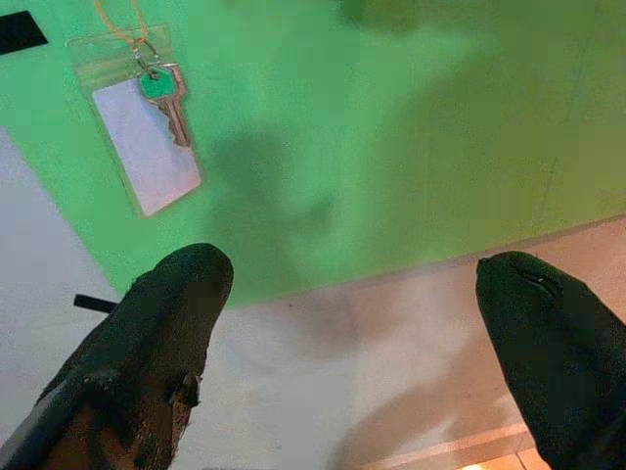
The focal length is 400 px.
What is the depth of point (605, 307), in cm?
7.1
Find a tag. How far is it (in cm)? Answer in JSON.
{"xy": [161, 168], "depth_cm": 24.8}
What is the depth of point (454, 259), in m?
0.408
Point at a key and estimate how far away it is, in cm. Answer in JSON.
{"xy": [163, 90], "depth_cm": 22.8}
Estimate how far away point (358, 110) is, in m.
0.282
